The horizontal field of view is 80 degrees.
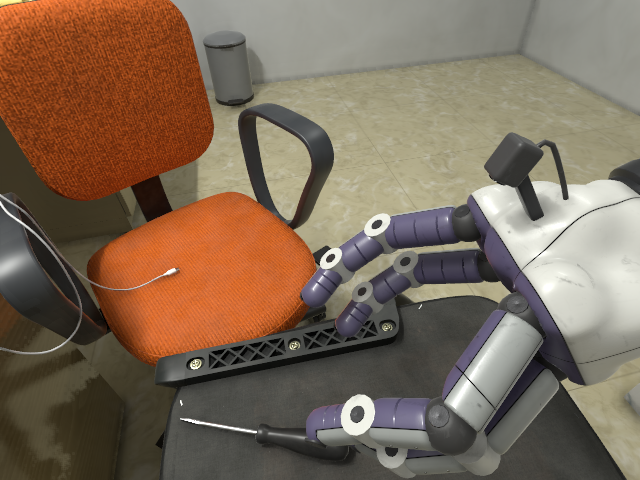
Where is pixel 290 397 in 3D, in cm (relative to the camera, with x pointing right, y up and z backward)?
(-3.9, -20.9, -50.3)

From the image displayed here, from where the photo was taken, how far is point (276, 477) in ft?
1.430

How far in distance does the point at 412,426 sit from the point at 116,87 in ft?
2.580

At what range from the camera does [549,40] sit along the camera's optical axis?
104.10 inches

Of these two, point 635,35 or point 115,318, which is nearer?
point 115,318

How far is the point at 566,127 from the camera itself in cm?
206.7

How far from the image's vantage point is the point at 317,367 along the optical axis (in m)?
0.534

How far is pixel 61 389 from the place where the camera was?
75.0cm

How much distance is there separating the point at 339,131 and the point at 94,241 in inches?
51.88

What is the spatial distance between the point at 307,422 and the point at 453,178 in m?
1.659

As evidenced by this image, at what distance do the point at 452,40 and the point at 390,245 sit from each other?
295.2cm

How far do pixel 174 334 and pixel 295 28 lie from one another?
2362 mm

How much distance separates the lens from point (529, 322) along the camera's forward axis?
0.219 meters

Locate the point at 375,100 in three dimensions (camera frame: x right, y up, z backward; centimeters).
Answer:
(35.0, 87.9, -239.2)

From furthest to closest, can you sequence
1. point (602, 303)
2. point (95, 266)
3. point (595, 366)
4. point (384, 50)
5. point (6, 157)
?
point (384, 50)
point (6, 157)
point (95, 266)
point (595, 366)
point (602, 303)

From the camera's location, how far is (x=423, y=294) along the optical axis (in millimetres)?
1262

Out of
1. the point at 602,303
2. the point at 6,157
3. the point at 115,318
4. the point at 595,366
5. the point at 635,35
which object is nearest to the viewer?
the point at 602,303

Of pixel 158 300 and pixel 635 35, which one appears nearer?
pixel 158 300

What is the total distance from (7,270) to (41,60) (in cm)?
37.5

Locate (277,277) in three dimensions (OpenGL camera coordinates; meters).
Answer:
(-0.086, -0.076, -0.770)

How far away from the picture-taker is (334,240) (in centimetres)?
146.5

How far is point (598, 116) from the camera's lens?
2150 millimetres

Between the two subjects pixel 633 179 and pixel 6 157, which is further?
pixel 6 157
